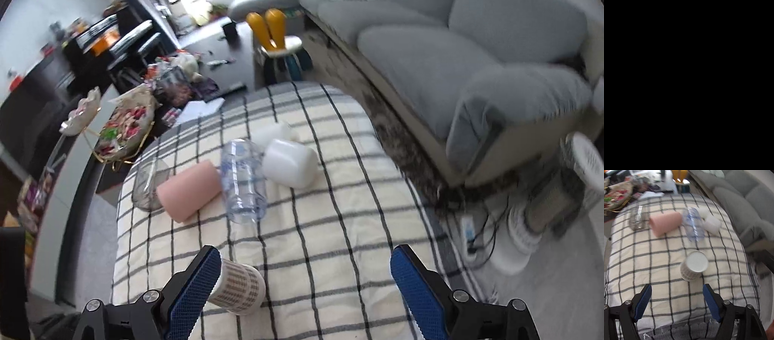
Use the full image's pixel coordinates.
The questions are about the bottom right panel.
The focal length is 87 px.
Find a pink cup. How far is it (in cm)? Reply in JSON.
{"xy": [665, 223], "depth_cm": 25.9}
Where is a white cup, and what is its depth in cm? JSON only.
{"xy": [712, 223], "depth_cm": 27.7}
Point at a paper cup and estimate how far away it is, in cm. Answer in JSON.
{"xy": [694, 264], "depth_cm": 18.9}
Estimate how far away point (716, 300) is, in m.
0.078
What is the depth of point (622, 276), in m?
0.254
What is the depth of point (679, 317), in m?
0.234
